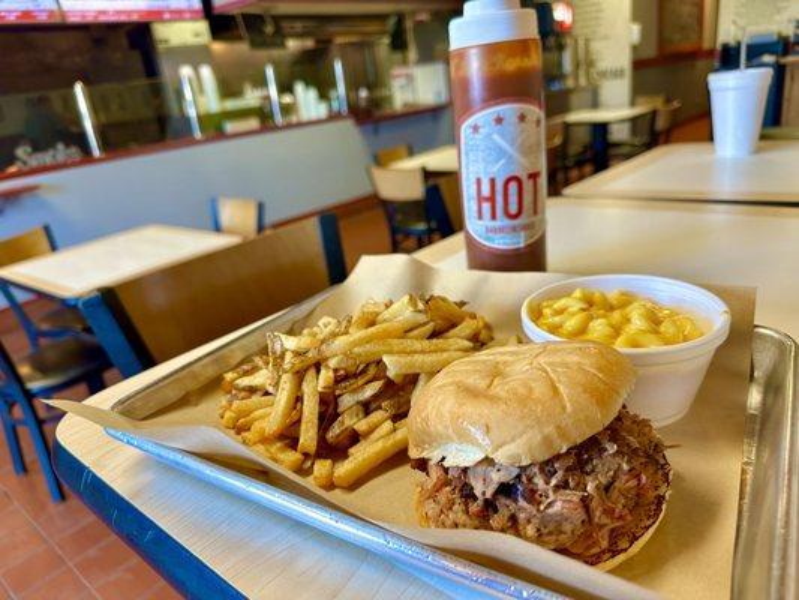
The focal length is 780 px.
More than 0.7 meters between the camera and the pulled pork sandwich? No
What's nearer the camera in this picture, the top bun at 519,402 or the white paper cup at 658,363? top bun
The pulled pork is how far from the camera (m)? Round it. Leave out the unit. 0.35
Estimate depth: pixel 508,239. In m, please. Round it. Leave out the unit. 0.60
